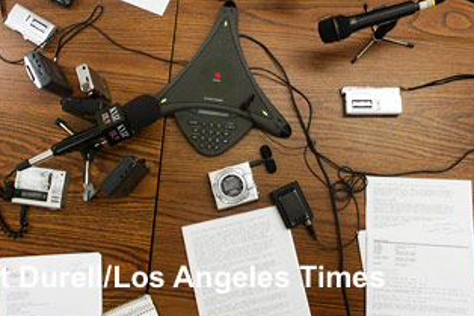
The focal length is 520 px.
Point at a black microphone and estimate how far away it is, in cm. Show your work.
Pixel: (106, 129)
Opposite edges: (17, 170), (157, 105)
Size in the image = sqrt((157 - 17)^2 + (170 - 105)^2) = 154 px
True size ≈ 27.2 cm
Depth = focal length * true size / size in the image = 520 * 27.2 / 154 = 91.8 cm
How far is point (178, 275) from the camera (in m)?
0.944
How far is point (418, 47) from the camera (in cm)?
103.6
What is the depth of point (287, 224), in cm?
94.2
